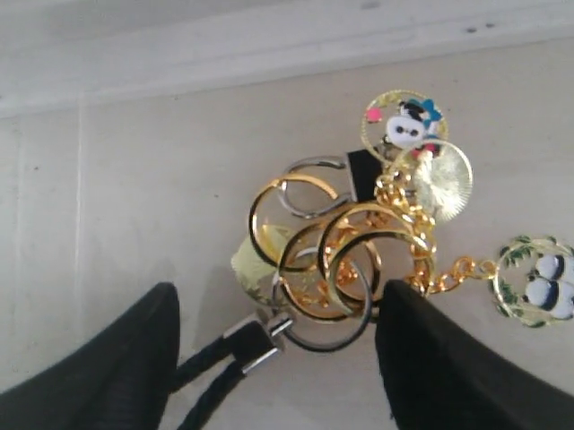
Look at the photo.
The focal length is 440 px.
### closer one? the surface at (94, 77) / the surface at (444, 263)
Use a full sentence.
Of the surface at (94, 77) and the surface at (444, 263), nearest the camera position is the surface at (444, 263).

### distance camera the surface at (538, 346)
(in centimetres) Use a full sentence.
The depth of the surface at (538, 346) is 13.1 cm.

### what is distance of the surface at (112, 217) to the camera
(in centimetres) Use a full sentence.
The camera sees the surface at (112, 217) at a depth of 16.4 cm.

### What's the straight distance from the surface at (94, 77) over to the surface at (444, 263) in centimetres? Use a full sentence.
Between the surface at (94, 77) and the surface at (444, 263), the distance is 13.9 cm.

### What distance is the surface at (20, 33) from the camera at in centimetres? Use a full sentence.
The camera sees the surface at (20, 33) at a depth of 17.3 cm.

